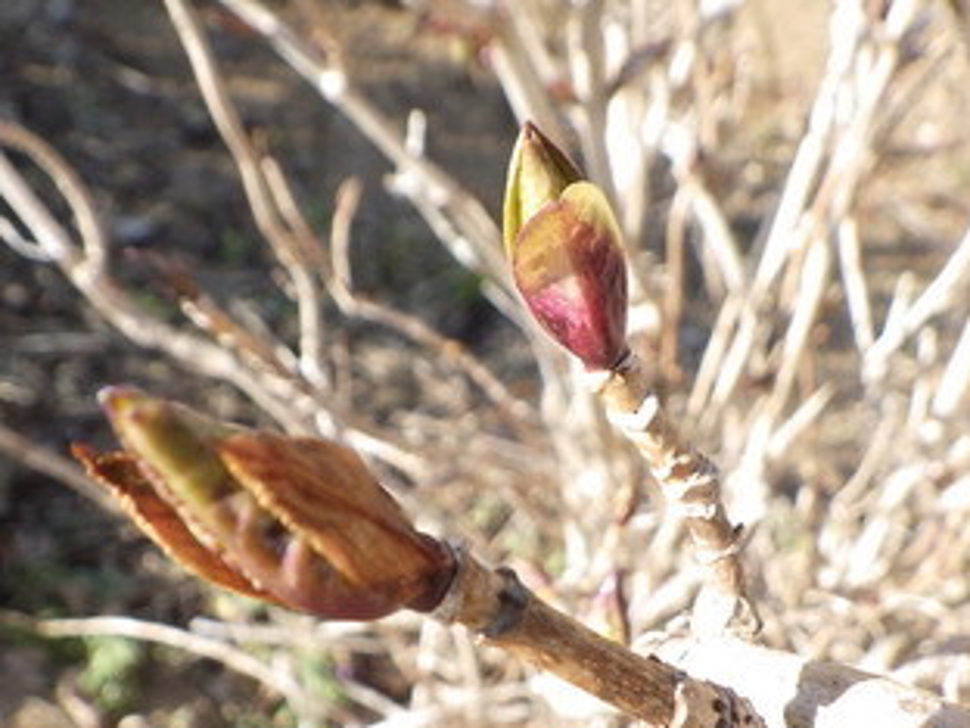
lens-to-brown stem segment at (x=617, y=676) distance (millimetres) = 91
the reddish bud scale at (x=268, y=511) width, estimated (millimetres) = 7
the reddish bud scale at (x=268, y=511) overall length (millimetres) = 17
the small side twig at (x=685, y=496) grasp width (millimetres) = 3
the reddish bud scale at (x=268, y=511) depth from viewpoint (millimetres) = 80
